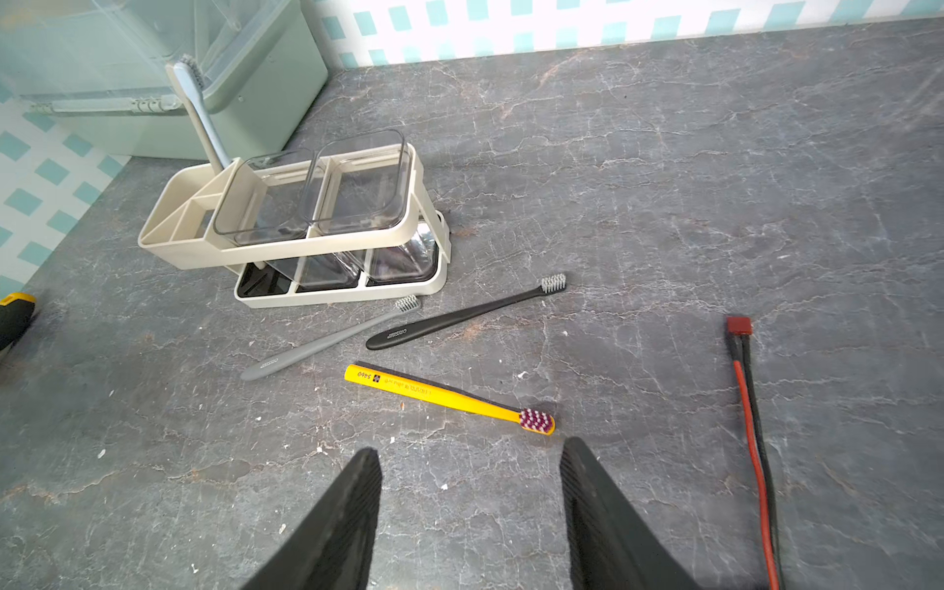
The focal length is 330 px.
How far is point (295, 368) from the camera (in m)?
0.314
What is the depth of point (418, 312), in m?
0.312
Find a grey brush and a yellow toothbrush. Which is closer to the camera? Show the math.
Grey brush: at (408, 304), depth ~ 30.4 cm
Yellow toothbrush: at (536, 421), depth ~ 23.2 cm
Comparison: 23.2 < 30.4
Closer: yellow toothbrush
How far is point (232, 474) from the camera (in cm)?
28.1
